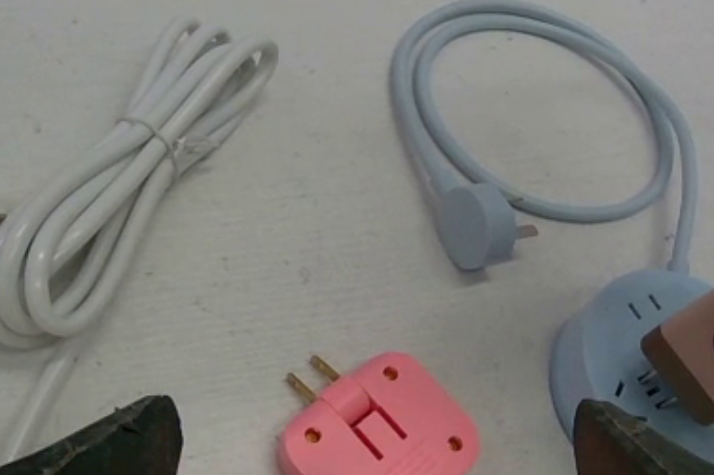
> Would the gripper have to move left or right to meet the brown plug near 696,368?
right
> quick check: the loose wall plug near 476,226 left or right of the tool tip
right
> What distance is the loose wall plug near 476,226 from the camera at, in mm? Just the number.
318
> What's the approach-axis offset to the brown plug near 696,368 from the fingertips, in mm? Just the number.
76
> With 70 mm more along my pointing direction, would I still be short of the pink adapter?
nope
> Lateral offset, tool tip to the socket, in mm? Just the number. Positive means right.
87
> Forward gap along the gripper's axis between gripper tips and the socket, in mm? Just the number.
97
